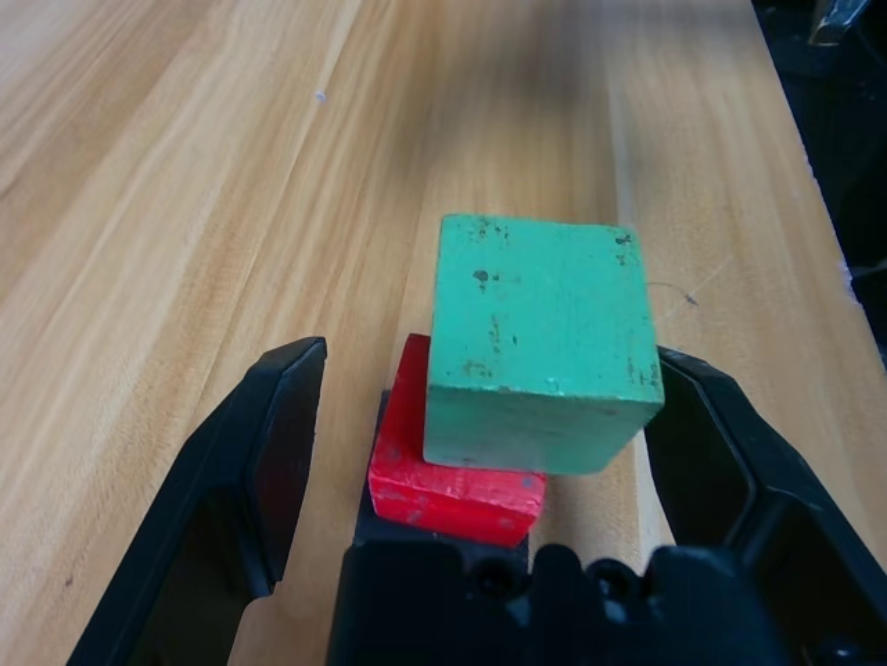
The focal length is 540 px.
real distance the green block at (546, 378) to the red block at (481, 505):
0.043 metres
which farther the green block at (546, 378) vs the red block at (481, 505):
the red block
true width of the green block at (546, 378):
0.041 metres
